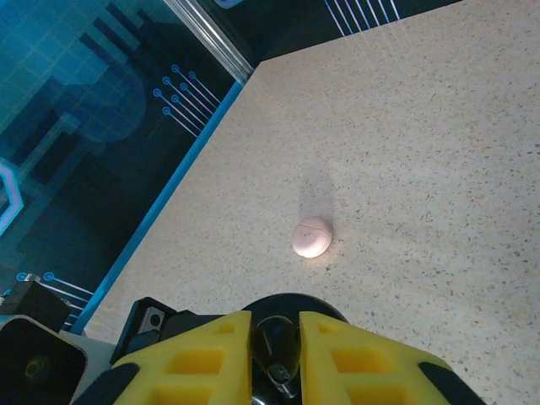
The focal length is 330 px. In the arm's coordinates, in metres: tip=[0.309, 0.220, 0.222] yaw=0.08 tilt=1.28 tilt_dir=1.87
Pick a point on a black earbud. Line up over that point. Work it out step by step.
Black earbud: pixel (278, 347)
Spot straight below the gripper: (276, 328)
Offset right in the picture ~ 0.005 m
Offset up in the picture ~ -0.008 m
Picture right, in the arm's axes = (cos(yaw), sin(yaw)) = (cos(0.08), sin(0.08)) = (0.997, 0.080)
Picture up, in the arm's axes = (-sin(yaw), cos(yaw)) = (-0.080, 0.997)
Move = offset right * picture right + offset up * picture up = 0.005 * (0.997, 0.080) + (-0.008) * (-0.080, 0.997) = (0.006, -0.008) m
Target = tip + move = (0.309, 0.220) + (0.006, -0.008) = (0.315, 0.212) m
Length of the move = sqrt(0.006**2 + (-0.008)**2) = 0.010 m
Lined up before moving (within 0.02 m)? 0.010 < 0.02, so yes
